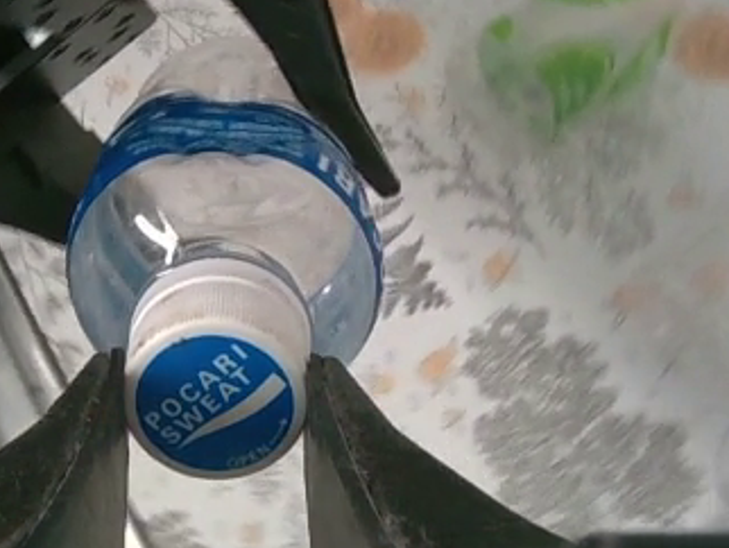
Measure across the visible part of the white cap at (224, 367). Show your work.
Actual size ≈ 2.7 cm
Endpoints: (125, 367), (304, 367)
Size in pixels = 304 − 125 = 179 px
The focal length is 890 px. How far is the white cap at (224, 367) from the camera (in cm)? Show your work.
Distance = focal length × actual size ÷ size in pixels = 890 × 2.7 ÷ 179 = 13.4 cm
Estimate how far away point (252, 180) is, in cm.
16.8
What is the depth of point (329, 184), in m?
0.17
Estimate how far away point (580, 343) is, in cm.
41.7
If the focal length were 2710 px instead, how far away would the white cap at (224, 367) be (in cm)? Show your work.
Distance = focal length × actual size ÷ size in pixels = 2710 × 2.7 ÷ 179 = 40.9 cm
